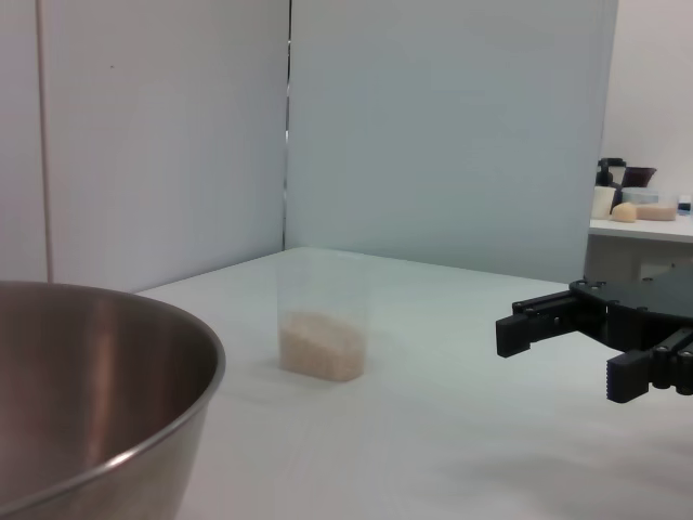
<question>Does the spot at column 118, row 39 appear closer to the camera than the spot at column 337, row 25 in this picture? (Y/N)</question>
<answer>Y.</answer>
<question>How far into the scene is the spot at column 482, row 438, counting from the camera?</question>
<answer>37.0 centimeters.</answer>
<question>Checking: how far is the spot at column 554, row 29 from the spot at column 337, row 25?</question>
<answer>25.5 centimeters.</answer>
